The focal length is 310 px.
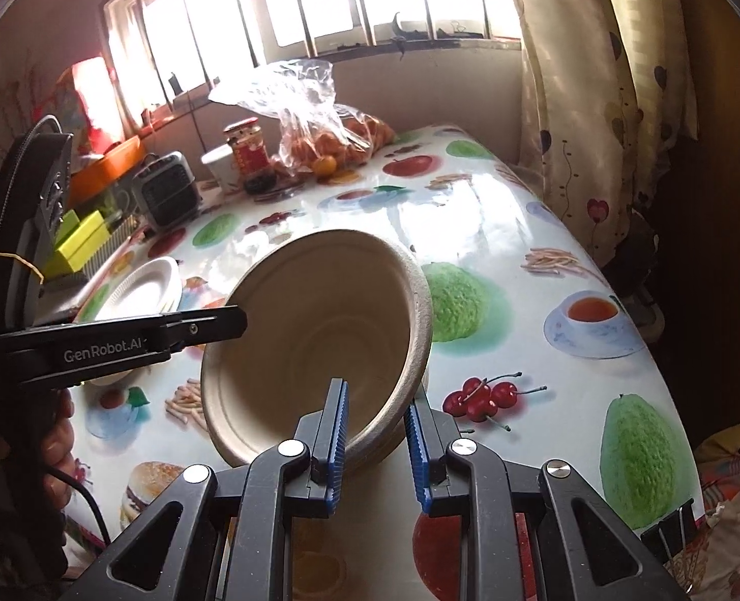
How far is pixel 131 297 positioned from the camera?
33.4cm

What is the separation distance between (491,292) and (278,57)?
0.79 m

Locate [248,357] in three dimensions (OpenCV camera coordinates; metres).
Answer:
(-0.072, 0.033, 0.174)

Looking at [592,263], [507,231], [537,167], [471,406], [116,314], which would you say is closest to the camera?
[471,406]

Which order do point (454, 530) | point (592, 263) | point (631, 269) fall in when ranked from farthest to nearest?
point (631, 269)
point (592, 263)
point (454, 530)

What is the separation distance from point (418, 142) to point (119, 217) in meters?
0.74

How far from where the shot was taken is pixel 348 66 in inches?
22.26

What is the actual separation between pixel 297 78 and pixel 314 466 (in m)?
0.62

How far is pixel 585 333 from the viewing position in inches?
7.57

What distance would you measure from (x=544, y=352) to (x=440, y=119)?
64.9cm

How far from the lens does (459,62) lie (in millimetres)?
547

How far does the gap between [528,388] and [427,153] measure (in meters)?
0.45

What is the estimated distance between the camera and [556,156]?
427mm

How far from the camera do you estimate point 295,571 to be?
0.404ft

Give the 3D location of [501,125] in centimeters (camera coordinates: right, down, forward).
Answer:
(32.3, -43.5, 63.7)

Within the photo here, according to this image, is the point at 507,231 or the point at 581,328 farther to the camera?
the point at 507,231

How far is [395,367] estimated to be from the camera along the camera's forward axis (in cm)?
15.3

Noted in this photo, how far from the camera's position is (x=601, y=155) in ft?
1.20

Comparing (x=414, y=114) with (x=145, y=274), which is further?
(x=414, y=114)

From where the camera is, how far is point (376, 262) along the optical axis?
0.15 m

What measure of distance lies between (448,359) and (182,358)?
24.1 centimetres

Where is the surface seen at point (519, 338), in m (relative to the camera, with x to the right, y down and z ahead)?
(0.108, 0.027, 0.207)
